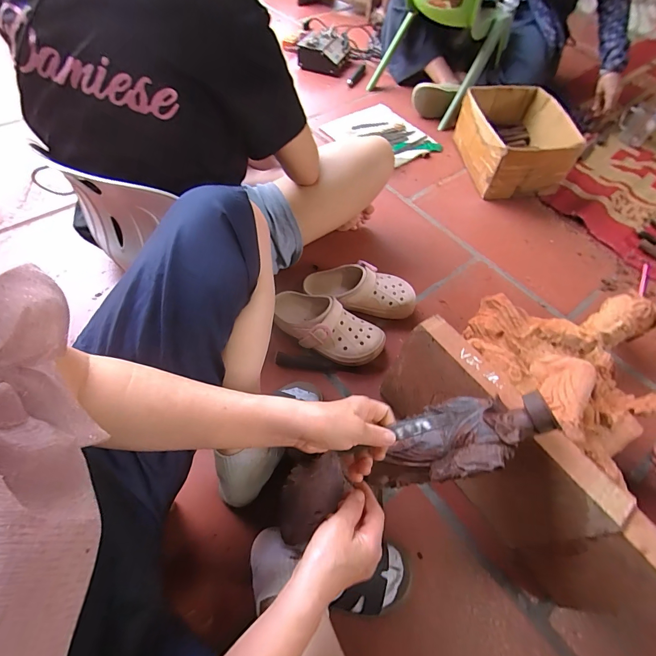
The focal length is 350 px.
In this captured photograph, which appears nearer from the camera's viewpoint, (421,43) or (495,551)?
(495,551)

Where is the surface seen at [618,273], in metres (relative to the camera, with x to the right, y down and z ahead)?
(0.736, -0.137, 0.892)

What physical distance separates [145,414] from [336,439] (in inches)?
7.20

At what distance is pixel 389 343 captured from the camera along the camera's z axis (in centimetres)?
75.5

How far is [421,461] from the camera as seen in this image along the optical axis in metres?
0.432

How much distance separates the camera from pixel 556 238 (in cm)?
95.0

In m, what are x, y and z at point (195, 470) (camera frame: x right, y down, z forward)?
(-0.220, 0.236, 0.584)

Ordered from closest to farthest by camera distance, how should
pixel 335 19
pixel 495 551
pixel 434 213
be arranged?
pixel 495 551 < pixel 434 213 < pixel 335 19

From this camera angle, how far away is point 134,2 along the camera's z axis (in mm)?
415

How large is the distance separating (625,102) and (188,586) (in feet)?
6.899

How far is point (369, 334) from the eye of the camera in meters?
0.704

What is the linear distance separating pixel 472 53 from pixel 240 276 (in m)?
1.278

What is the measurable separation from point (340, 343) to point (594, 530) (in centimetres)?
45.2

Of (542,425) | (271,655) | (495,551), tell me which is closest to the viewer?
(271,655)

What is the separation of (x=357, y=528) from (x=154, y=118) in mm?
564

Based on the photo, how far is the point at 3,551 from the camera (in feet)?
0.408

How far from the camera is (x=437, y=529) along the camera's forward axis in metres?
0.572

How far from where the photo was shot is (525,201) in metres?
1.021

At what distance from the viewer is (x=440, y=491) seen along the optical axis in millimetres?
614

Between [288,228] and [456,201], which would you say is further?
[456,201]

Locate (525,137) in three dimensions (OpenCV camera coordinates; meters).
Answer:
(0.628, -0.608, 1.123)

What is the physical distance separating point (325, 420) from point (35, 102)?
2.002 ft
